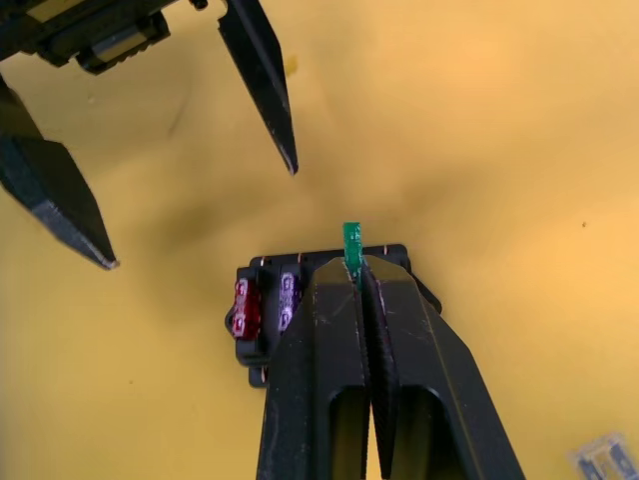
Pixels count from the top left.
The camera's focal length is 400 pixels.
Operator: A vertical line sweeps across the photo from left to right. Which does it reach last, the green fuse at column 353, row 259 or the red fuse at column 247, row 317?
Robot: the green fuse
Operator: In a nearest-first ordering of the red fuse at column 247, row 317 and the green fuse at column 353, row 259 by distance from the camera, would placing the green fuse at column 353, row 259 first be wrong or correct?
Robot: correct
Operator: If a torch held at the camera lights two identical objects, which ends up lit more strongly, the green fuse at column 353, row 259 or the red fuse at column 247, row 317?
Robot: the green fuse
